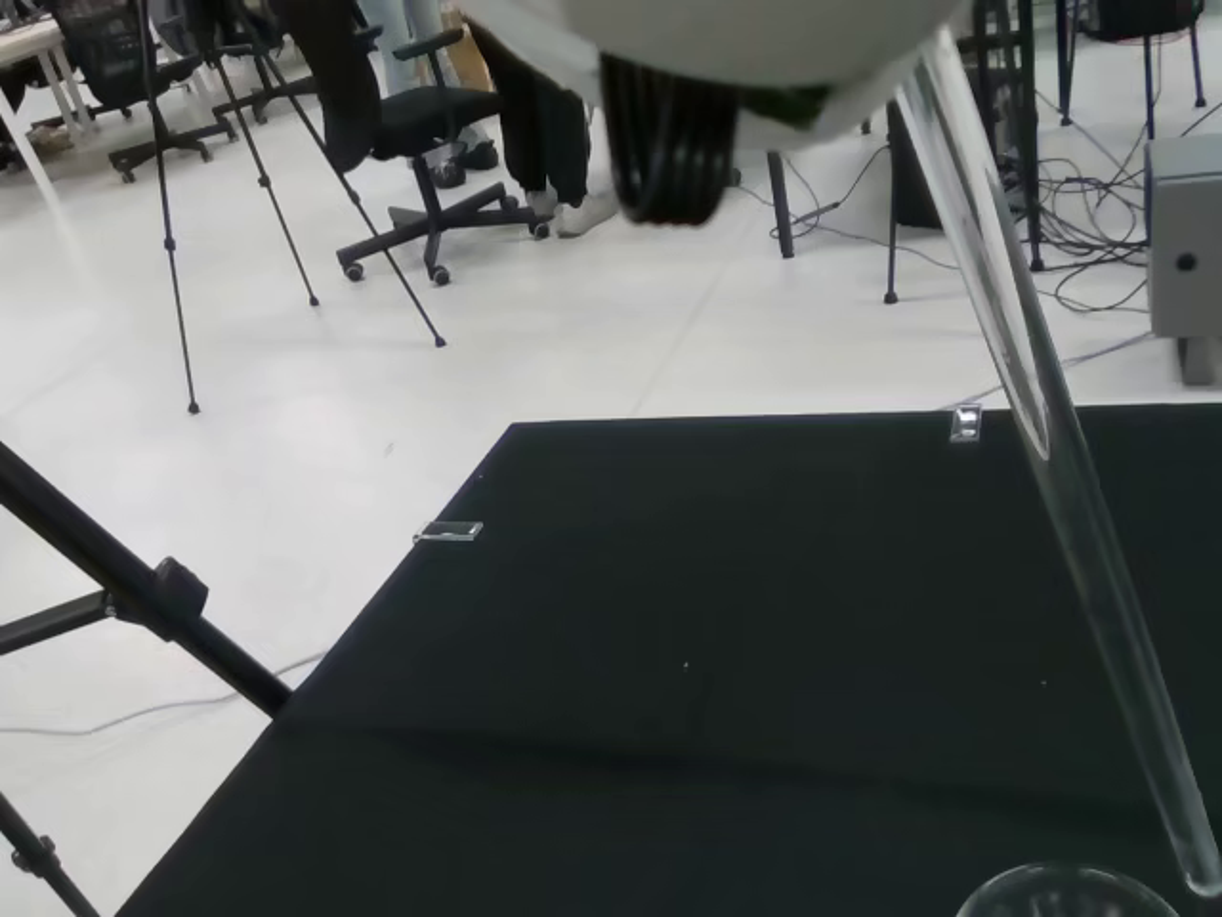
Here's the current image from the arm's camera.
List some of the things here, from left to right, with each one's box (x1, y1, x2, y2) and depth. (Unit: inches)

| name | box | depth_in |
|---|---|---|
| black tripod | [0, 443, 290, 917] | 25.2 |
| black office chair | [273, 0, 548, 285] | 124.3 |
| gray metal box | [1146, 134, 1222, 338] | 78.6 |

